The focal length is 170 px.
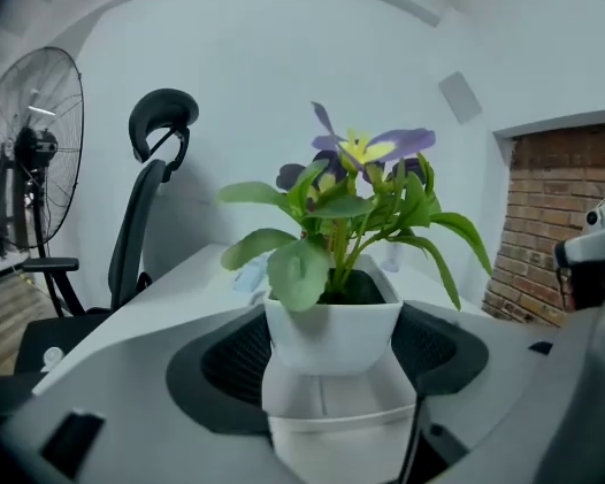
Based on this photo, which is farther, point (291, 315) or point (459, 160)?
point (459, 160)

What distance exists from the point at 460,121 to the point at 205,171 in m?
1.090

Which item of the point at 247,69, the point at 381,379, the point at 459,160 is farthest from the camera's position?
the point at 459,160

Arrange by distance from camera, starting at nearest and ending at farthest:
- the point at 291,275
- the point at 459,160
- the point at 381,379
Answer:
the point at 291,275
the point at 381,379
the point at 459,160

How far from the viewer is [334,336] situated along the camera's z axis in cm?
7.5

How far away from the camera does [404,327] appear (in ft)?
0.229

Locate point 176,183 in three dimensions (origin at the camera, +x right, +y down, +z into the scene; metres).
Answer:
(-0.447, -0.191, 0.533)

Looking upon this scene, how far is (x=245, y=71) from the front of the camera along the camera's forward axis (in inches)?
17.23

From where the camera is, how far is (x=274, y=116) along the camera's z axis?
0.490m

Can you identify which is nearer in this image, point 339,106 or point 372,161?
point 372,161

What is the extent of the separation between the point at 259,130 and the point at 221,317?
0.594 m

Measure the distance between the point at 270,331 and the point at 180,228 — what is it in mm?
655

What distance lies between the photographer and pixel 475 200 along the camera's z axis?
470 millimetres

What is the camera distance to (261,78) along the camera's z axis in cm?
44.8

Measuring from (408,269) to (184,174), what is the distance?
34.98 inches

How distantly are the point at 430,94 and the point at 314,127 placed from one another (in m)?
0.563

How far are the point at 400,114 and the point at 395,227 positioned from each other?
0.714m

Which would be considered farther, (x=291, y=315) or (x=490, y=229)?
(x=490, y=229)

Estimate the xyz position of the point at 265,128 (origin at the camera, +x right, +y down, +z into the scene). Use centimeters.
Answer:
(-13.3, -36.9, 50.0)

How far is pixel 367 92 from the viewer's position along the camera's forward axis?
468mm

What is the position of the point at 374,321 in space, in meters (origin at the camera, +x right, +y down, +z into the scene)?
(0.030, 0.036, 0.069)

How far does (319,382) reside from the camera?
0.564 feet

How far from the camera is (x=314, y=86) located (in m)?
0.463
